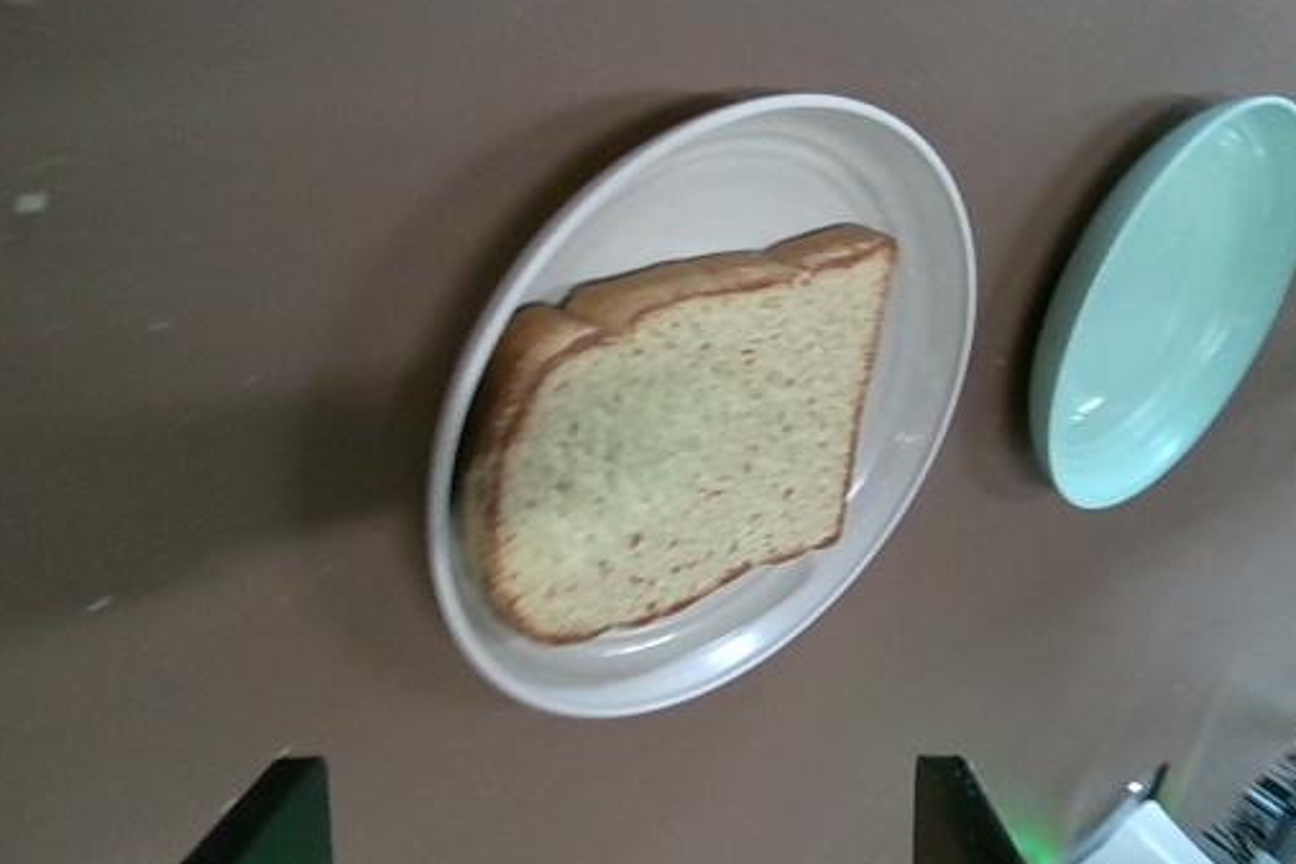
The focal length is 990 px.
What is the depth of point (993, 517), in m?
0.475
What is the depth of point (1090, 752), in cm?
75.1
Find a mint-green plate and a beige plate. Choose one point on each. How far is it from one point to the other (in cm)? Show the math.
Mint-green plate: at (1174, 302), depth: about 48.0 cm
Beige plate: at (911, 267), depth: about 32.9 cm
Gap in the image plane: about 16.3 cm
Depth gap = 48.0 - 32.9 = 15.1 cm
Straight-line distance = sqrt(gap in the image plane^2 + depth gap^2) = sqrt(16.3^2 + 15.1^2) = 22.2 cm
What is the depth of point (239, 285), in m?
0.208
